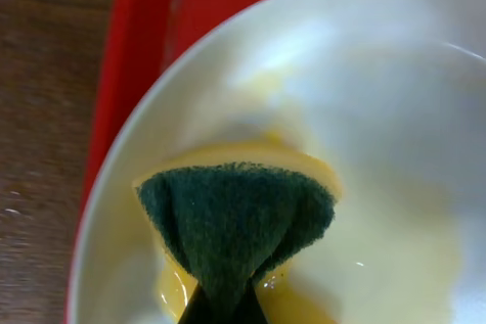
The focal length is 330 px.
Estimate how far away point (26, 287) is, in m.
0.106
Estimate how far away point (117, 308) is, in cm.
10.1
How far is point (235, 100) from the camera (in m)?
0.104
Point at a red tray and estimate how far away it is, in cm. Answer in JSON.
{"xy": [160, 22], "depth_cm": 11.0}
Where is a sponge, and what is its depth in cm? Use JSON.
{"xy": [237, 200], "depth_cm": 7.9}
